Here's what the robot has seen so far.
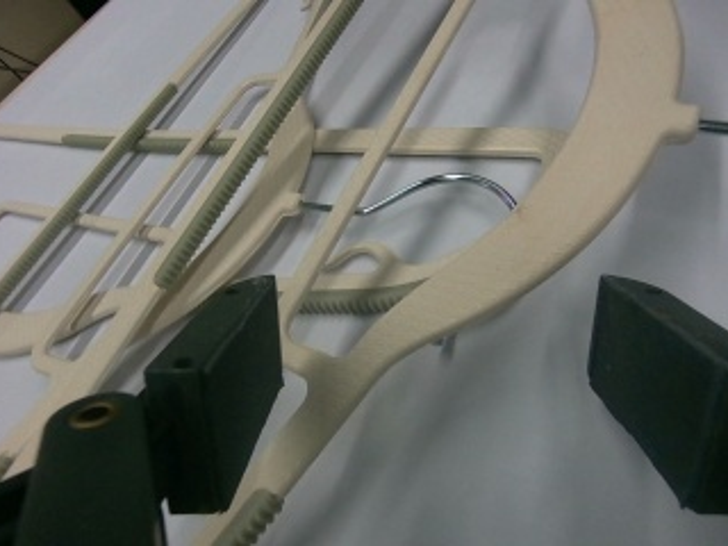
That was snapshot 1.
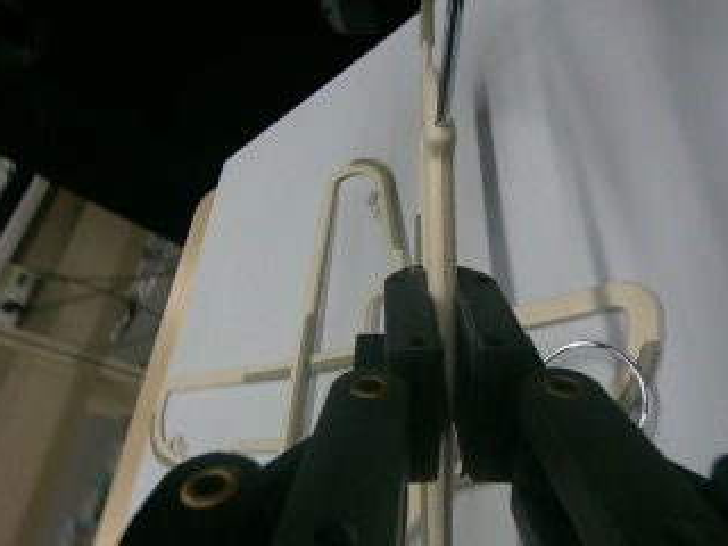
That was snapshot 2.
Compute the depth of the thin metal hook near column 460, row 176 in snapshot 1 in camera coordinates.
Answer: 15.7 cm from the camera.
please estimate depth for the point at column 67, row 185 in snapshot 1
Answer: Looks like 25.7 cm.
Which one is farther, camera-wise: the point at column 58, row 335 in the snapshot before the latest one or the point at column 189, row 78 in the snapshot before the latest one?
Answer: The point at column 189, row 78 in the snapshot before the latest one, by depth.
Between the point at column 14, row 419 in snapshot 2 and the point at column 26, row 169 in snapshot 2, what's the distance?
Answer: Estimated: 70.1 cm.
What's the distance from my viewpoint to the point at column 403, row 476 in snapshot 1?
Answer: Looks like 11.1 cm.
